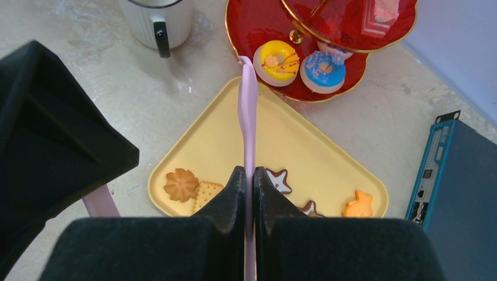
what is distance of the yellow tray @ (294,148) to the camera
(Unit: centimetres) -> 37.9 centimetres.
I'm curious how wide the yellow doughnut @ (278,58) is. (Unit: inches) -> Probably around 2.3 inches.
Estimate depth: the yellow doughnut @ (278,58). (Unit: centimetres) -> Roughly 36.2 centimetres.
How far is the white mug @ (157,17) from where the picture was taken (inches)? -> Maybe 10.9 inches.
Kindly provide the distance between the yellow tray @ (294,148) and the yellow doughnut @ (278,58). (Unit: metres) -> roughly 0.133 metres
